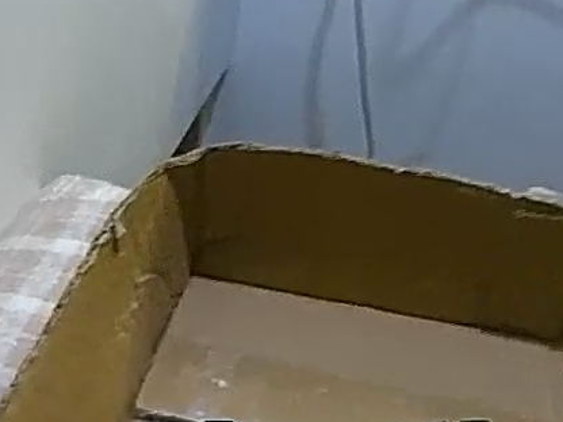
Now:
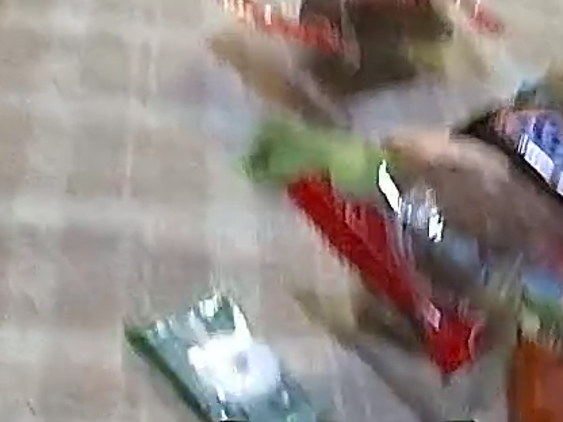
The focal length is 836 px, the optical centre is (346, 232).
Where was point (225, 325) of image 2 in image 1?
out of view
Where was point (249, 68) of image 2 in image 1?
out of view
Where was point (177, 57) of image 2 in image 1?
out of view
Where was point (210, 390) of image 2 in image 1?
out of view
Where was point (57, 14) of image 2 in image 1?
out of view
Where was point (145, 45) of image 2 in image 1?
out of view
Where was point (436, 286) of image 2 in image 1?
out of view
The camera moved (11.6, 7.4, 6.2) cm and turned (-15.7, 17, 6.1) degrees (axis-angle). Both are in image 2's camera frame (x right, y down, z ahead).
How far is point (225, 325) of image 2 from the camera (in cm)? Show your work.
Match in image 1: out of view, so can't triangulate
Depth by eye ≈ 18.5 cm
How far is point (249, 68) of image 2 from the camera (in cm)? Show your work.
Match in image 1: out of view, so can't triangulate
Depth by eye ≈ 25.2 cm
